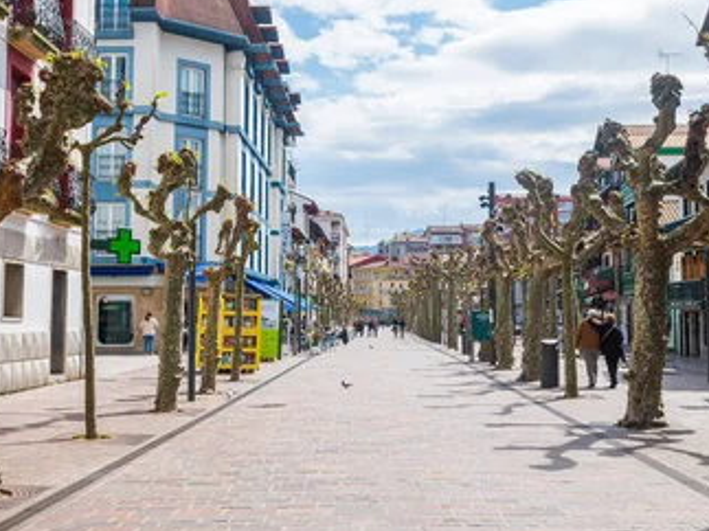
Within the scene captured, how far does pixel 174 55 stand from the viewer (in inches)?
1764

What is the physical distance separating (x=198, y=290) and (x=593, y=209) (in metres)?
13.7

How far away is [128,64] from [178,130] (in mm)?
3720

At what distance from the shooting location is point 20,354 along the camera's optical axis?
21671mm

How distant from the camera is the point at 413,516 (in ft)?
27.8

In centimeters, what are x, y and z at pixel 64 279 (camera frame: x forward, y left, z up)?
(2480, 669, -32)

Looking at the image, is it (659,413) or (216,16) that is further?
(216,16)

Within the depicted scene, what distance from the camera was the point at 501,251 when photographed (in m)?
31.9

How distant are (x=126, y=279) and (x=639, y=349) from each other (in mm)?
30441

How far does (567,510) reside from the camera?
8764 millimetres

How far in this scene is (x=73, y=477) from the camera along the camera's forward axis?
10.3 m

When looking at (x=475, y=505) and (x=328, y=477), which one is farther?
(x=328, y=477)

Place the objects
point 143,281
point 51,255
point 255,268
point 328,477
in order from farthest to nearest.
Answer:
point 255,268
point 143,281
point 51,255
point 328,477

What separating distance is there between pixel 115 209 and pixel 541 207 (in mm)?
21909

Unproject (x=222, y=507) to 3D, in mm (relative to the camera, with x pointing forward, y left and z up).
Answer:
(8943, 1096, -2024)

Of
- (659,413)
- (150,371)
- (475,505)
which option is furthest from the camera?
(150,371)

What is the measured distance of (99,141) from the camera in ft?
45.3

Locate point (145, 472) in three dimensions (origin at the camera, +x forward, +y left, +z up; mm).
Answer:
(11100, 2152, -2143)

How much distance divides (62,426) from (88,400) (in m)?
1.93

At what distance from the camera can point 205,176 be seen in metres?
45.8

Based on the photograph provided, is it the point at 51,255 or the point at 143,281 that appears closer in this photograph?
the point at 51,255

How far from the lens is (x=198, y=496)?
9.53 metres

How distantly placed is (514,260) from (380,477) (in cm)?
2078
